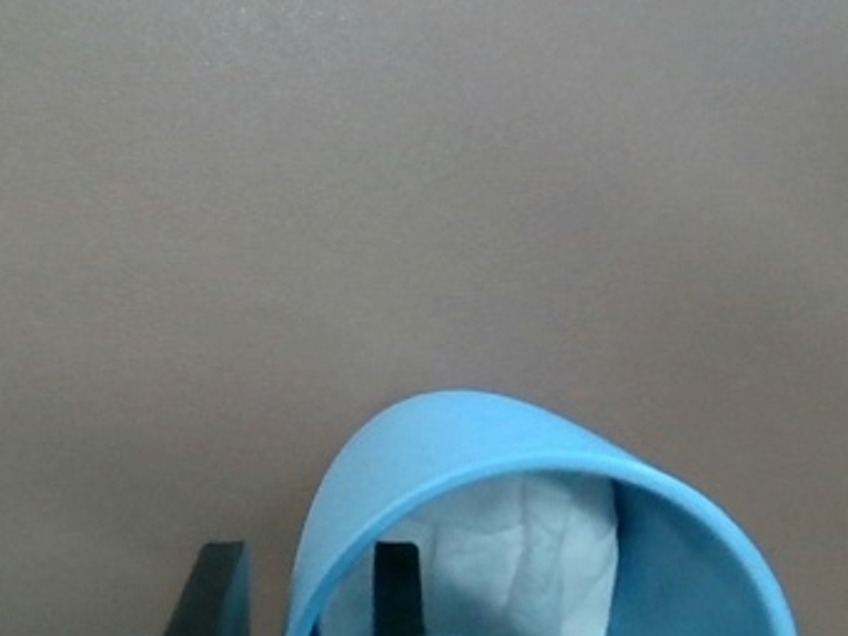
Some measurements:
The sideways correction needed to align the end effector with the blue cup at (702, 624) is 7cm right.
Looking down the gripper's axis, the fingertips are behind the blue cup at (702, 624) by 1cm.
